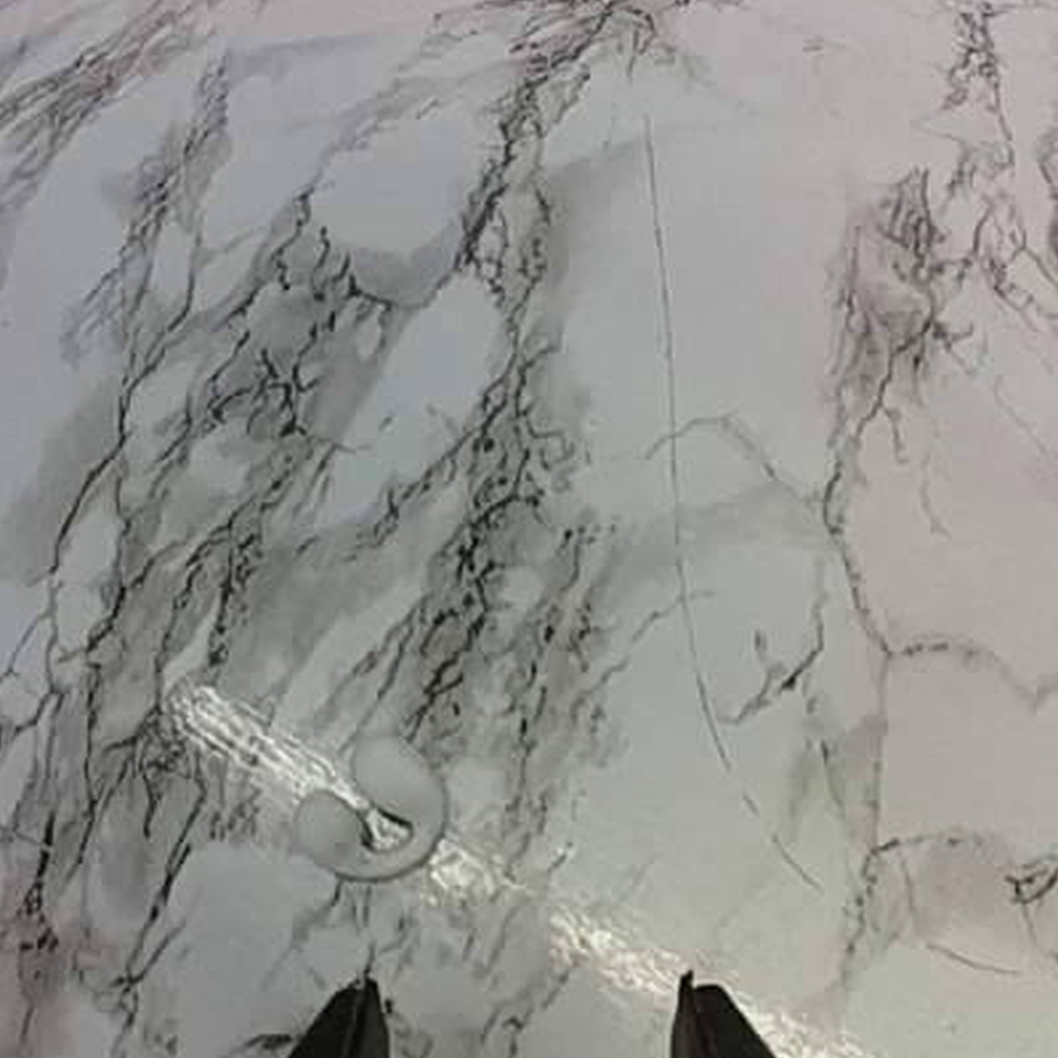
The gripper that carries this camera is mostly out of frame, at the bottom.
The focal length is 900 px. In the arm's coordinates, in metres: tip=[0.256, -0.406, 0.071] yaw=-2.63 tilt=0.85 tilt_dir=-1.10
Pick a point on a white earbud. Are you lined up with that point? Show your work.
White earbud: at (389, 772)
Where the gripper would land if it went straight down: (517, 999)
Gap right in the image ≈ -0.024 m
Gap up in the image ≈ 0.042 m
Image right, in the arm's axes = (cos(yaw), sin(yaw)) = (cos(-2.63), sin(-2.63)) = (-0.872, -0.490)
Image up, in the arm's axes = (-sin(yaw), cos(yaw)) = (0.490, -0.872)
Move = gap right * image right + gap up * image up = -0.024 * (-0.872, -0.490) + 0.042 * (0.490, -0.872) = (0.042, -0.025) m
Target = tip + move = (0.256, -0.406) + (0.042, -0.025) = (0.298, -0.431) m
Length of the move = sqrt(0.042^2 + (-0.025)^2) = 0.049 m
Lined up (within 0.02 m)? 0.049 >= 0.02, so no
